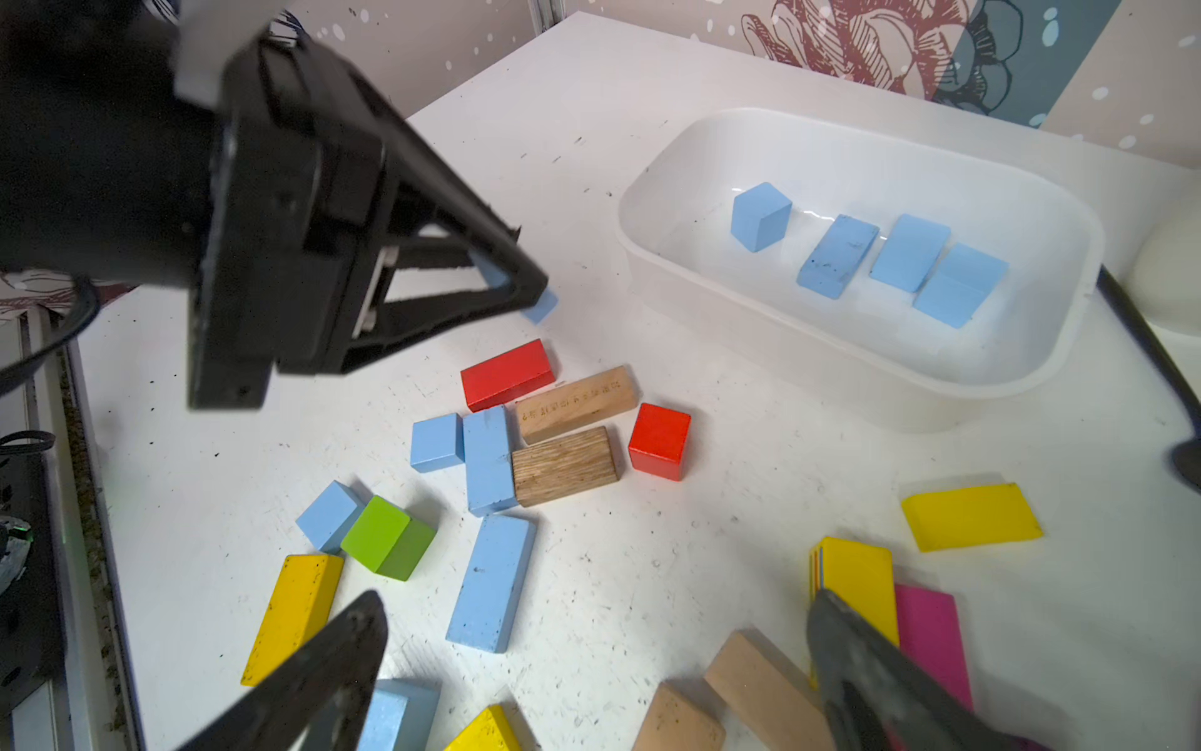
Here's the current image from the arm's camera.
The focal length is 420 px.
If you could just squeeze the blue block @ x=485, y=608 through an opening, would the white plastic tray @ x=1015, y=342 make it through that same opening?
no

If the camera photo were rotated 360 degrees, which side of the blue cube @ x=760, y=204 would the green block @ x=385, y=541 appear on: left or right?
left

If the robot pushed the blue cube @ x=760, y=204 sideways toward the blue block @ x=485, y=608, would it push to the left or right, as seen by the camera?
left

